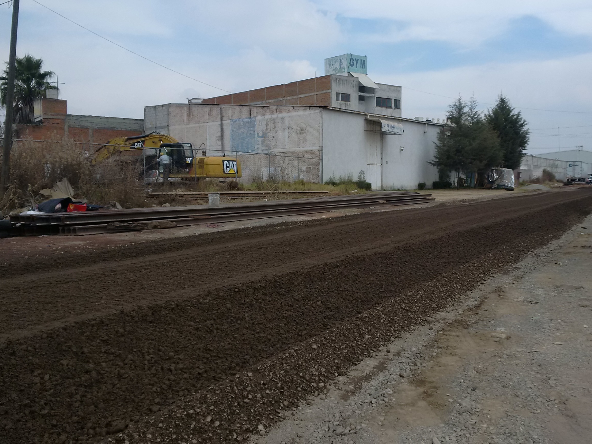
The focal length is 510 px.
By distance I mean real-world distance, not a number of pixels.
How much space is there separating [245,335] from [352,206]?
17.7m

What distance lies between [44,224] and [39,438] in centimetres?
1030

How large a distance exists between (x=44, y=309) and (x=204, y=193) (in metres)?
17.0

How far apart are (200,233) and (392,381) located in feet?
31.3

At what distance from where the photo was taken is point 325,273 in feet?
26.5

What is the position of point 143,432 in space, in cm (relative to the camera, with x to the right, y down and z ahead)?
(-106, 148, 364)

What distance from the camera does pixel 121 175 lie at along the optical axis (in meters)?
17.6

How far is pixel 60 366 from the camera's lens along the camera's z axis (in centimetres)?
435

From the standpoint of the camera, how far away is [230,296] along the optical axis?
6502mm

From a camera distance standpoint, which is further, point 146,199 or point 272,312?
point 146,199

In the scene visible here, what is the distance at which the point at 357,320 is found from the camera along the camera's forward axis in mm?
6276

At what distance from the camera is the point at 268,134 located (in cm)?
3720

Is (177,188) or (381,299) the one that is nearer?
(381,299)

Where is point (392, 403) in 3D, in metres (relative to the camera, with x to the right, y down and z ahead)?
(0.83, 1.56, 4.31)

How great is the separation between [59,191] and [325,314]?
1251 cm

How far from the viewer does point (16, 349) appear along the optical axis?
452 cm

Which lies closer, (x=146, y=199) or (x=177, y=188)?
(x=146, y=199)

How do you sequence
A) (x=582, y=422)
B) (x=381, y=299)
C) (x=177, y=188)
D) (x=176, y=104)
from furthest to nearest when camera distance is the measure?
1. (x=176, y=104)
2. (x=177, y=188)
3. (x=381, y=299)
4. (x=582, y=422)

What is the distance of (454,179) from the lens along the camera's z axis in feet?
165

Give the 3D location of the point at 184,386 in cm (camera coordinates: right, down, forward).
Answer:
(-92, 137, 432)

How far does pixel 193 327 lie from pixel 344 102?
2413 inches

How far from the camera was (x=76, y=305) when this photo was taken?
5920mm

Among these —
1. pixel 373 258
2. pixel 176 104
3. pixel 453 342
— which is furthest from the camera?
pixel 176 104
